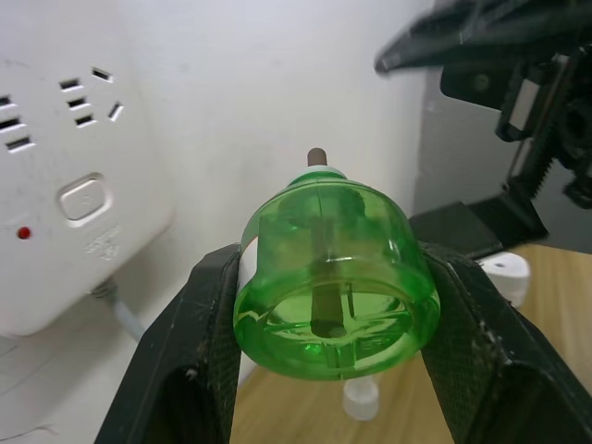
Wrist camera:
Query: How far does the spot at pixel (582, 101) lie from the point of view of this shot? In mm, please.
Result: The spot at pixel (582, 101) sits about 115 millimeters away.
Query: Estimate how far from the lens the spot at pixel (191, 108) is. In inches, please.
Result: 9.1 inches or so.
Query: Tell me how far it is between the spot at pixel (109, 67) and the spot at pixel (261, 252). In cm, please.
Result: 10.9 centimeters or so.
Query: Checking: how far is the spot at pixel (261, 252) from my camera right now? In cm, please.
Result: Looks like 7.4 centimeters.
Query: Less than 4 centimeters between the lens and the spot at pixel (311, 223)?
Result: no
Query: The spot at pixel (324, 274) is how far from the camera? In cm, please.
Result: Depth: 6.6 centimeters.
